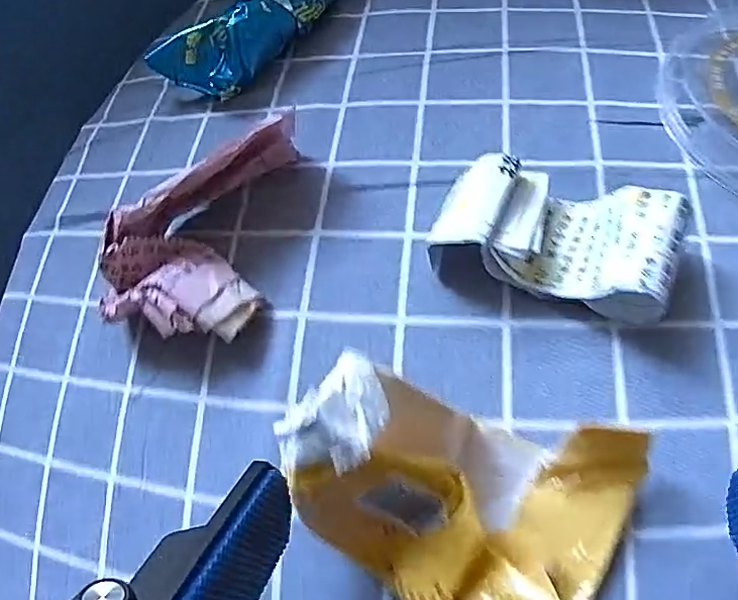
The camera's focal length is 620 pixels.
Point to a pink wrapper, then give the depth in centimeters.
column 178, row 260, 17 cm

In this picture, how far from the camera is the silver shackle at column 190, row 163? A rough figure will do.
No silver shackle in view, so I can't say.

Which of these is closer to the viewer: the crumpled yellow wrapper at column 481, row 553 or the surface at column 90, row 598?
the surface at column 90, row 598

how far apart the surface at column 326, row 243 and the surface at column 636, row 507
A rough figure will do.
10 cm

Report the depth value at the blue foil packet. A rough figure will do.
20 cm

From where this photo was taken, how far away is the surface at column 392, row 126? A rough figure will do.
19 cm

